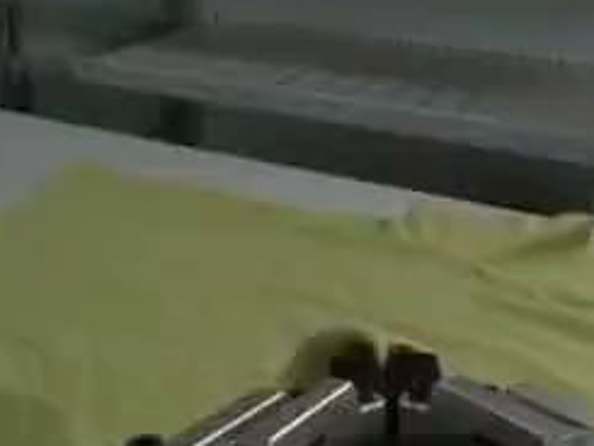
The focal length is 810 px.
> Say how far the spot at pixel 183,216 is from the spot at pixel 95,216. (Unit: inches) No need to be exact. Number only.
3
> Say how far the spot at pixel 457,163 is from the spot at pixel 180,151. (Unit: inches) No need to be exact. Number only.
31
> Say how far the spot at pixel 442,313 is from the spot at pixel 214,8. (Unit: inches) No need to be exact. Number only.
49
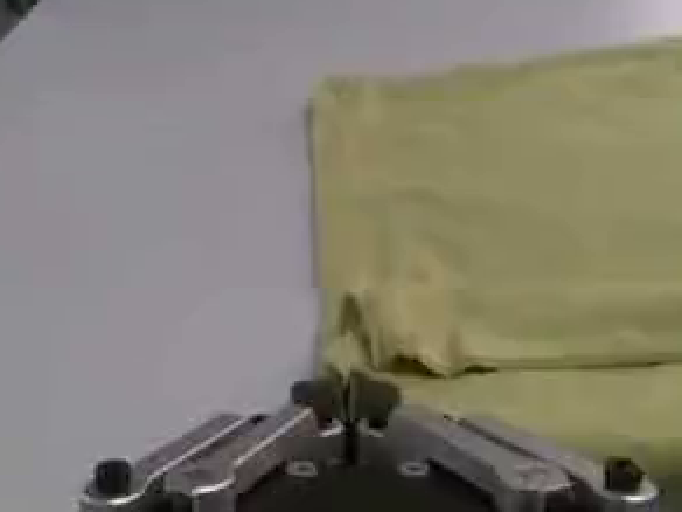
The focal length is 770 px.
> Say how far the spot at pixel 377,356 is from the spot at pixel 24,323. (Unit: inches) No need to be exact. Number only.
6
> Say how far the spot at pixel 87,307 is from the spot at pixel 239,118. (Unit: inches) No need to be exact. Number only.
6
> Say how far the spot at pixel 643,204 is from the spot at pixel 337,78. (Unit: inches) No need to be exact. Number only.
8
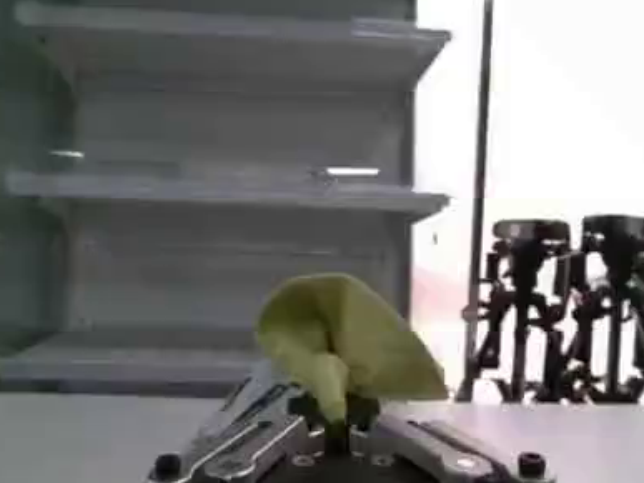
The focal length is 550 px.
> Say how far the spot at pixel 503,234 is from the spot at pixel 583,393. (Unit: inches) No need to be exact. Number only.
17
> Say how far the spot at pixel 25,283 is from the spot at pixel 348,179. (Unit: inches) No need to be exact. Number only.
34
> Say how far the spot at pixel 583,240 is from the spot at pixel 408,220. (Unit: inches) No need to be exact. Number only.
17
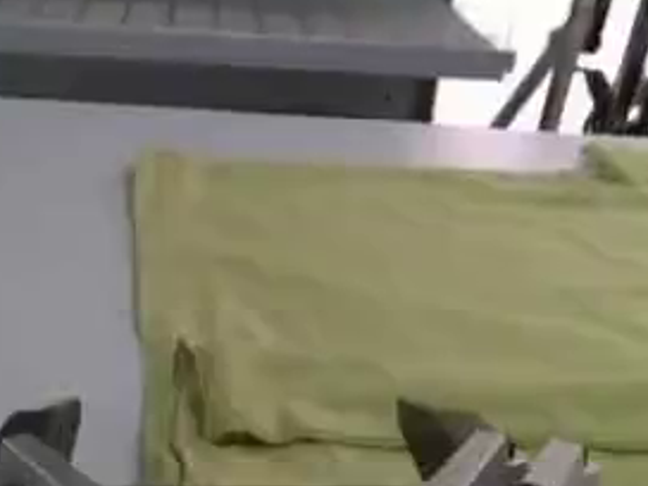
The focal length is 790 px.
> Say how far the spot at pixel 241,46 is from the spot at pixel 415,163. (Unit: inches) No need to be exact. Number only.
21
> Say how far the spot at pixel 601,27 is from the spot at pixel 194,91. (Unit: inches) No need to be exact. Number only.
25
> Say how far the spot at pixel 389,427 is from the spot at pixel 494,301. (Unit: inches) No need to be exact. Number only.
4
